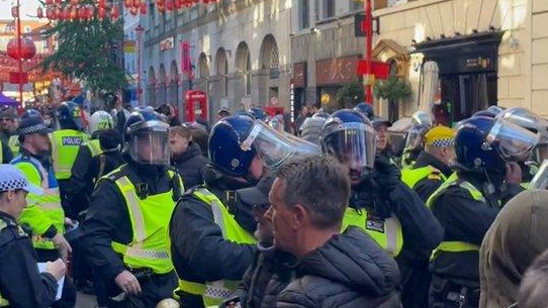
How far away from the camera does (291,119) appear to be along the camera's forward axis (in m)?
28.5

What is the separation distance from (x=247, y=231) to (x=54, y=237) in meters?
2.86

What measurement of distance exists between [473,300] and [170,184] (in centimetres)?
197

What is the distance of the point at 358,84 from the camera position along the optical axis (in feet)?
80.3

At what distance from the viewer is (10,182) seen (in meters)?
4.50

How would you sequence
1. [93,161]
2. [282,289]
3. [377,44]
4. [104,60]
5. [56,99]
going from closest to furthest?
[282,289] < [93,161] < [377,44] < [104,60] < [56,99]

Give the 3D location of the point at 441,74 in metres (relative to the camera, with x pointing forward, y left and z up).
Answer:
(21.35, -3.84, 1.83)

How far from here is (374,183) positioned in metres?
4.97

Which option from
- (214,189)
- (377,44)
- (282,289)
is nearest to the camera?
(282,289)

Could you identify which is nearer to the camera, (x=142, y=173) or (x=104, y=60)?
(x=142, y=173)

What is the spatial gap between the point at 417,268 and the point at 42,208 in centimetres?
371

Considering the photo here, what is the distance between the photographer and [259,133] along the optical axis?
4.96m

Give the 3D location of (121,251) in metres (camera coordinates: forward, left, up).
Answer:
(5.45, 0.91, -0.59)

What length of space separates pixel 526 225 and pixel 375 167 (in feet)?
7.30

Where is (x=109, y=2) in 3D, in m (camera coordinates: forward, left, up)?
(38.13, 6.87, 6.34)

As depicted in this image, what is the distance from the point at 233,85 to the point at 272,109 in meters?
17.6

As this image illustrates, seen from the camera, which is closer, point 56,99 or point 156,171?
point 156,171

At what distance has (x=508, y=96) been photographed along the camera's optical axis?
1873cm

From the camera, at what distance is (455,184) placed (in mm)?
5197

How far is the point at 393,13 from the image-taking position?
2385 centimetres

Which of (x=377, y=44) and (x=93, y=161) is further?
(x=377, y=44)

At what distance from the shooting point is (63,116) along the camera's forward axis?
40.5ft

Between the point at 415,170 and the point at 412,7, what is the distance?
16162 mm
